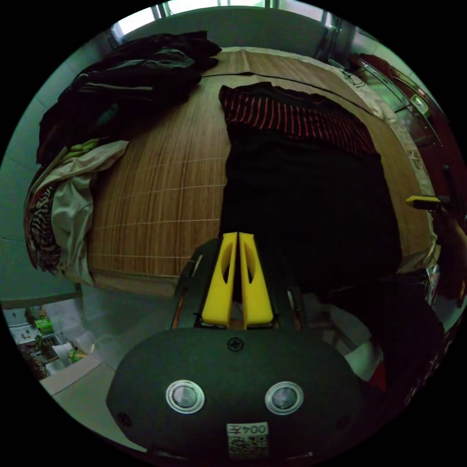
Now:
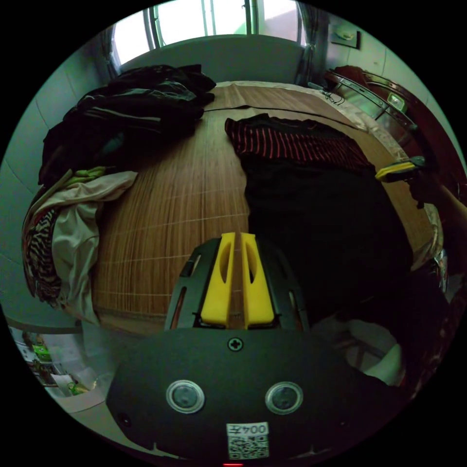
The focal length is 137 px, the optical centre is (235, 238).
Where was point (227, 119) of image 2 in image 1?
[223, 86]
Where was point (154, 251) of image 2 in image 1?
[138, 217]
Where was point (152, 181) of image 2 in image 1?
[141, 150]
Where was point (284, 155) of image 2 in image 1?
[276, 127]
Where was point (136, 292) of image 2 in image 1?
[123, 253]
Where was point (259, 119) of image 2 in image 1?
[259, 87]
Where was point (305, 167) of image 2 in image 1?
[297, 142]
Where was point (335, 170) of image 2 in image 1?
[332, 149]
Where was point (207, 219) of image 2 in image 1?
[187, 188]
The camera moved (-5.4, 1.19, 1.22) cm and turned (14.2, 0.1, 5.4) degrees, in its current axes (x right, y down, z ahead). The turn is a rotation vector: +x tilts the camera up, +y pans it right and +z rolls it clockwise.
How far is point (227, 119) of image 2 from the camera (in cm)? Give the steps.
Same point in image 1: (223, 86)
Lens distortion: too large to triangulate
Depth ≈ 35.2 cm
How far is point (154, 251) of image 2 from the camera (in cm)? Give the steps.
Same point in image 1: (138, 217)
Lens distortion: too large to triangulate
Depth ≈ 24.9 cm
